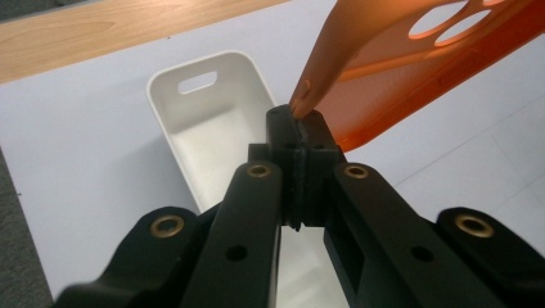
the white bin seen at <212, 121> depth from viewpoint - 324 mm
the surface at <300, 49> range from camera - 381 mm
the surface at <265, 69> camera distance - 360 mm
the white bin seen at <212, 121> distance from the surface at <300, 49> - 161 mm
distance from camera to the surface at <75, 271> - 256 mm
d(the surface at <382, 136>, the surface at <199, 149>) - 231 mm
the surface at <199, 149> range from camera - 311 mm
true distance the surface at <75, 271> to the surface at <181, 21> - 323 mm
